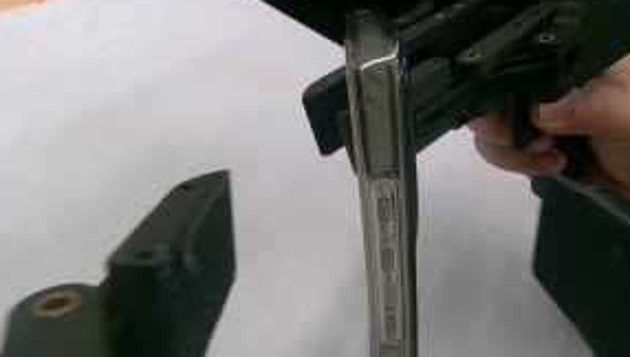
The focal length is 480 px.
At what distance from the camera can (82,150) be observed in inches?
11.88

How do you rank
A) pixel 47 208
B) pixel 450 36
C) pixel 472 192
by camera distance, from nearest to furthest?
pixel 450 36
pixel 47 208
pixel 472 192

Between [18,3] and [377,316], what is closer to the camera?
[377,316]

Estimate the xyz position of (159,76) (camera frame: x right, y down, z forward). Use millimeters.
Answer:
(-120, -79, 380)

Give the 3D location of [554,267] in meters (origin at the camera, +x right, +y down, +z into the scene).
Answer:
(0.052, 0.019, 0.100)

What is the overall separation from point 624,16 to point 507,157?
7.7 cm

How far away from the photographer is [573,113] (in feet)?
0.575

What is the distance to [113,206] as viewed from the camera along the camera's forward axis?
279 millimetres

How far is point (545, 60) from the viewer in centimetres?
14.7

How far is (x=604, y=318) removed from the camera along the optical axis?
0.273 ft

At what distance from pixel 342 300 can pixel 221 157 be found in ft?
0.428

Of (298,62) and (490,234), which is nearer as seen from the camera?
(490,234)

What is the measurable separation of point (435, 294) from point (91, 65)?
0.974 feet

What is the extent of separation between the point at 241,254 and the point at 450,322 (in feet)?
0.447

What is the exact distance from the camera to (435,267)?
0.322 m

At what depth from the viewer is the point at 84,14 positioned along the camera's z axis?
40.8cm

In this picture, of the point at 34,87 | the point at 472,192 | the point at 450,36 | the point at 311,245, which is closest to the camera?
the point at 450,36

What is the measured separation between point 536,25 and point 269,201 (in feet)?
0.666

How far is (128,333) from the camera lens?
7.0 cm

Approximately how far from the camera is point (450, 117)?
151 mm

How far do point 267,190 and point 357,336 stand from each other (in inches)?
4.53

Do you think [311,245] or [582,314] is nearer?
[582,314]

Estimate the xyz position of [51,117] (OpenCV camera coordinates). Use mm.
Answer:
(-168, -38, 314)
